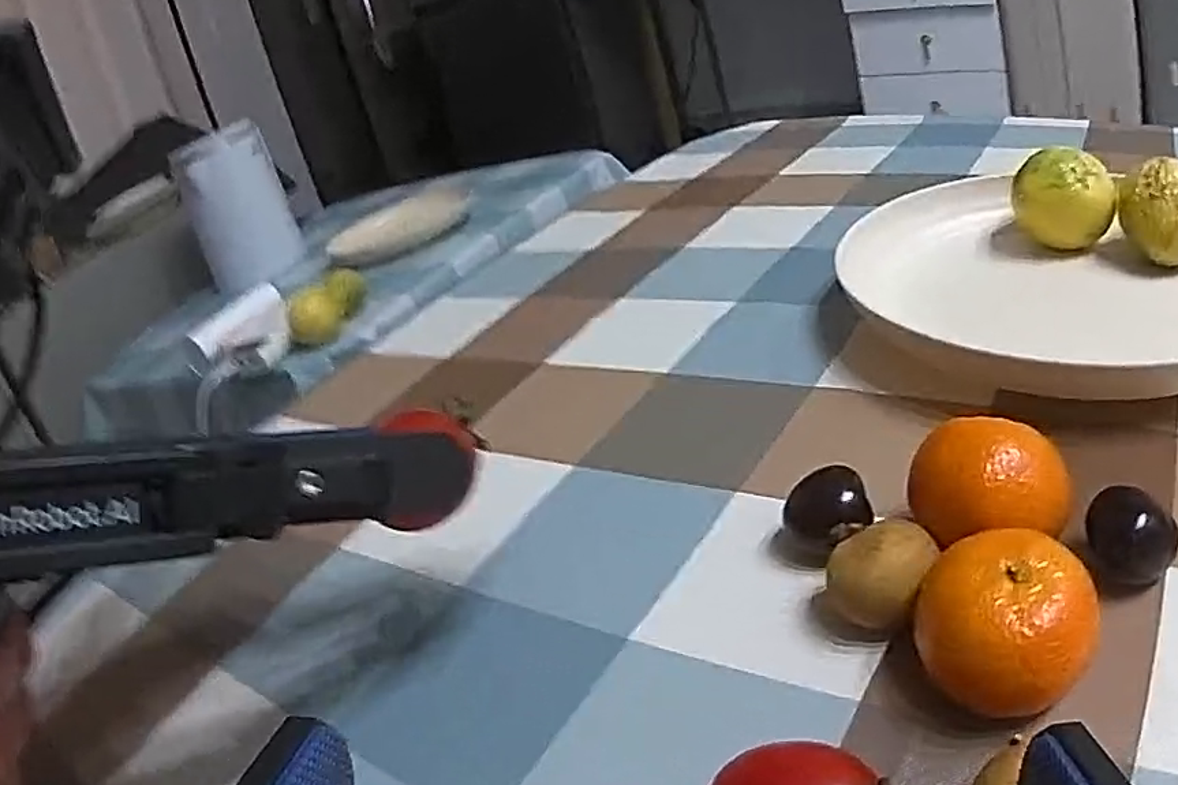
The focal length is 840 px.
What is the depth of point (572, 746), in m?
0.216
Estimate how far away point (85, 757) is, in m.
0.254
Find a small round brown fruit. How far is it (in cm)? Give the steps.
Position in the image: (875, 572)
Endpoints: (850, 622), (902, 519)
Size in the image = √((902 − 850)² + (622 − 519)²) = 115 px
True size ≈ 3.0 cm
Distance = focal length × true size ÷ size in the image = 840 × 3.0 ÷ 115 = 21.9 cm
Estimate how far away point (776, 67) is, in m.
2.460
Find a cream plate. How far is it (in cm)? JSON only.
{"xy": [427, 215], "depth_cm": 108.3}
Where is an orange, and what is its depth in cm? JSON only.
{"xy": [1003, 621], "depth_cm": 17.6}
